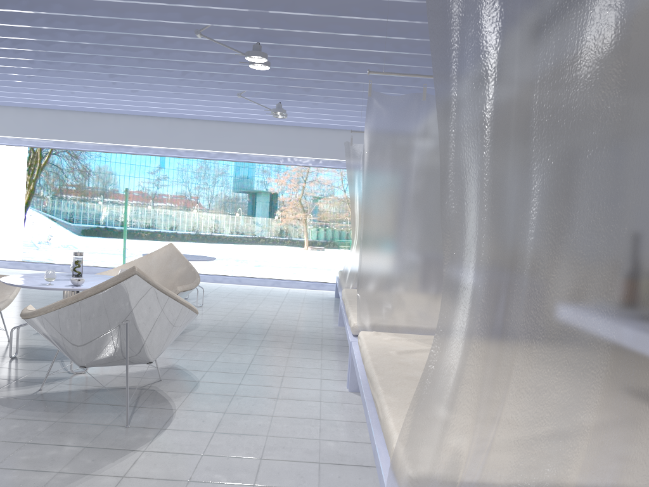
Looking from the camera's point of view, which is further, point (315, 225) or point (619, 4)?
point (315, 225)

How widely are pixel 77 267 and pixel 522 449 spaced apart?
3202mm

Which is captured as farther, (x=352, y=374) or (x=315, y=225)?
(x=315, y=225)

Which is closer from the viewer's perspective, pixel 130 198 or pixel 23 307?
pixel 23 307

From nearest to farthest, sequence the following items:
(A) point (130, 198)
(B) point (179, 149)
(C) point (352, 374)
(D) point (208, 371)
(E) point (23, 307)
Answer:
1. (C) point (352, 374)
2. (D) point (208, 371)
3. (E) point (23, 307)
4. (B) point (179, 149)
5. (A) point (130, 198)

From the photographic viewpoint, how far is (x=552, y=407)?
1.29 meters

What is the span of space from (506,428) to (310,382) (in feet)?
7.88

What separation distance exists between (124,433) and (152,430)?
0.13 metres

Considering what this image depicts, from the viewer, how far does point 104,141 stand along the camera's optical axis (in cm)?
845

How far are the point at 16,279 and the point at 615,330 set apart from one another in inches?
137

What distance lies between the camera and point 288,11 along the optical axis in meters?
3.87

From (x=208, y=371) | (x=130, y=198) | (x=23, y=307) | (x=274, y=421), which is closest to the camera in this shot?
(x=274, y=421)

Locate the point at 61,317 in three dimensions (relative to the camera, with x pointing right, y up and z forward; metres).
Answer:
(-1.25, -0.35, 2.67)

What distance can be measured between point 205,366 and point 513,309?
288 centimetres

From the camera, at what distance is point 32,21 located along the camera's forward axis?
4.56 meters

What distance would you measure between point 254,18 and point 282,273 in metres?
6.49

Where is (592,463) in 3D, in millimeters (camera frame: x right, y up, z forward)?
(610, -500, 1277)

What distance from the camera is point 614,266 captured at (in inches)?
49.8

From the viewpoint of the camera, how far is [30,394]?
3.01 m

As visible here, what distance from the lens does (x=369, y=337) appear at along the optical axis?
125 inches

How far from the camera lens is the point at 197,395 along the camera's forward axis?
3191mm

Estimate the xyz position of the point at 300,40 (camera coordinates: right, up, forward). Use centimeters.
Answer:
(-20, 165, 457)

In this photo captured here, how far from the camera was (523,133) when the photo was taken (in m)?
1.29
